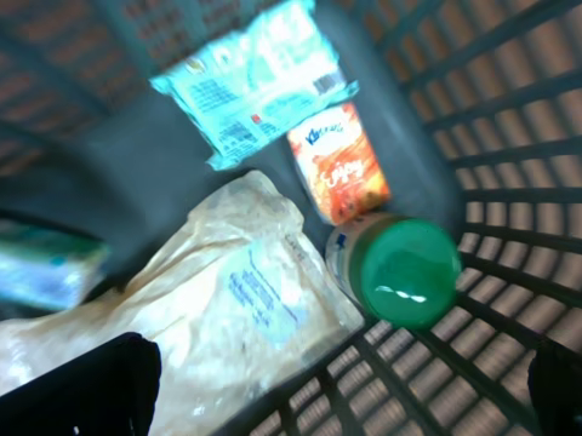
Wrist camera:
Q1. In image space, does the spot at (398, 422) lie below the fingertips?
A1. yes

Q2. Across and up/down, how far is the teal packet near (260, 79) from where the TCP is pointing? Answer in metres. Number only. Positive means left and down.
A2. (0.054, -0.040)

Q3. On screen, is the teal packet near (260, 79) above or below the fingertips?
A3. above

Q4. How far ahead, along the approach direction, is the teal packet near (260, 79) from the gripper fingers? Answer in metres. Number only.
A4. 0.207

